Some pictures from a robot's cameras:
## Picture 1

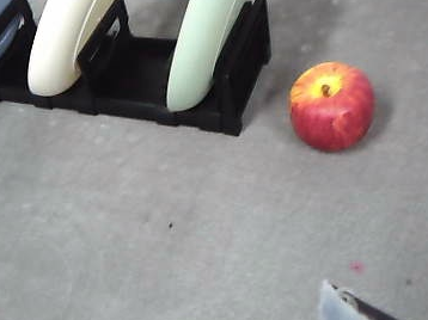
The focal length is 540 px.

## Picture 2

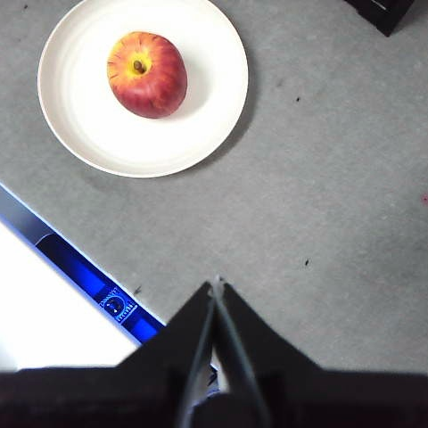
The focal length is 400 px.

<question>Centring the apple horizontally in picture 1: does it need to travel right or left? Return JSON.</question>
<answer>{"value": "left"}</answer>
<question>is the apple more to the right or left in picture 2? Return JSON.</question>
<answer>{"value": "left"}</answer>
